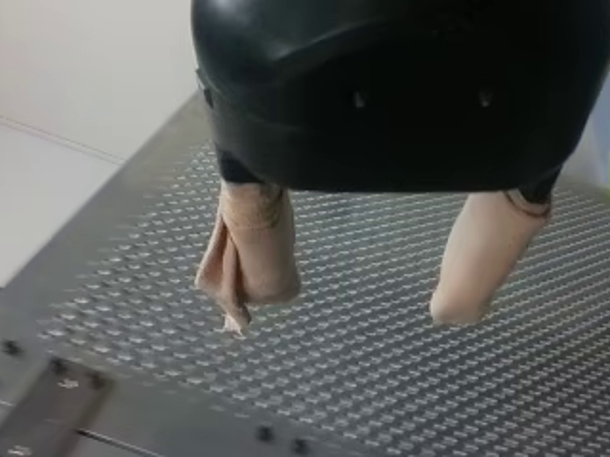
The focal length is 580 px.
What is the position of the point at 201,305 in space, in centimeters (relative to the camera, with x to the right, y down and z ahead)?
(-9.8, 7.3, 55.1)

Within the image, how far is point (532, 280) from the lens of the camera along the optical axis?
72.3 cm

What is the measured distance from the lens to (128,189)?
65.4 cm

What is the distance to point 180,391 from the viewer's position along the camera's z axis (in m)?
0.476

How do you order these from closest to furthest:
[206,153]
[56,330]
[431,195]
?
[56,330] < [206,153] < [431,195]

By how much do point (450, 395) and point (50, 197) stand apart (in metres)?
1.343

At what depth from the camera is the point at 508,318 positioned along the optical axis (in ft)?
2.143

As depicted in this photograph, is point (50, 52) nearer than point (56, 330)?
No

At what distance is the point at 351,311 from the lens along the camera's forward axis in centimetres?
59.7

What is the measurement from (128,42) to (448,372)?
4.208 ft

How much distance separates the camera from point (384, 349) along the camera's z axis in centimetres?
56.9

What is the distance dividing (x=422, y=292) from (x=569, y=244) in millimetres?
301

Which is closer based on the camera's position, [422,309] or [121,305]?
[121,305]

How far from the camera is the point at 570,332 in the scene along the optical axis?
66.4cm

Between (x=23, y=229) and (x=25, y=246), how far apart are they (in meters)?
0.063

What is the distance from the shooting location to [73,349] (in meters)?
0.481

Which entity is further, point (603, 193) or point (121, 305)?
point (603, 193)

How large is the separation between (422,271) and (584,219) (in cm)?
36.6

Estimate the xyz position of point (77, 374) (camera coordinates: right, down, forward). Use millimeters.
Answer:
(-176, 113, 459)

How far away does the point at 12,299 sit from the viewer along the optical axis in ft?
1.650

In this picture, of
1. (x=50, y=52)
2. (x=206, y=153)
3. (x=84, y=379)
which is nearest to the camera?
(x=84, y=379)

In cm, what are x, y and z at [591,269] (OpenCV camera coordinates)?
(39.6, 5.6, 78.0)

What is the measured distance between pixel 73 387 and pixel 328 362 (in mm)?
217
